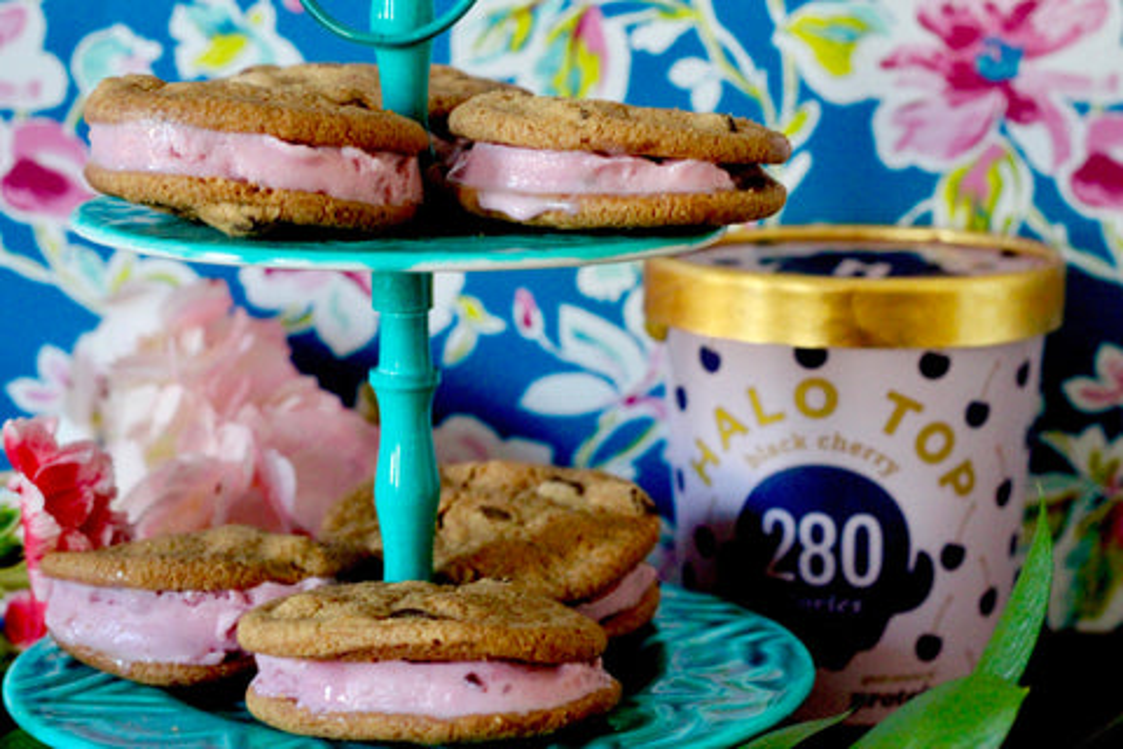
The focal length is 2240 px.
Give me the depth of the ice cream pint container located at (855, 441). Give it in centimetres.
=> 56
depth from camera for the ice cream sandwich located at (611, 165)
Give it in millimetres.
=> 460
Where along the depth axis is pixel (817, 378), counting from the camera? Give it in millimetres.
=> 559
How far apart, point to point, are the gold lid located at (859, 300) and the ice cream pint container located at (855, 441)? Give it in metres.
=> 0.04
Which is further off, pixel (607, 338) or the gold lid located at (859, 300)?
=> pixel (607, 338)
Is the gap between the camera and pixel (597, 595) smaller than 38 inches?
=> yes
